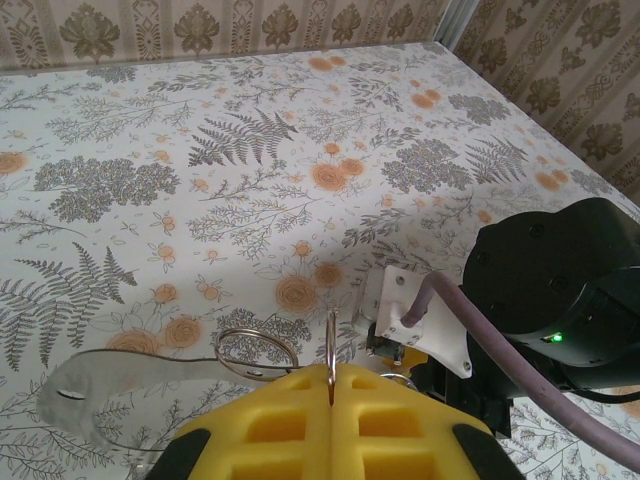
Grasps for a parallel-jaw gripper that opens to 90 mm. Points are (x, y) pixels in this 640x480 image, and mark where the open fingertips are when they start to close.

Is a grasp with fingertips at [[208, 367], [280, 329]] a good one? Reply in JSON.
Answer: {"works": true}

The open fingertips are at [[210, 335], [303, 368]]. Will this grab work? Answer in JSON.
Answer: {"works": true}

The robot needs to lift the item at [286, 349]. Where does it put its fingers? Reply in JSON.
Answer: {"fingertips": [[200, 362], [306, 342]]}

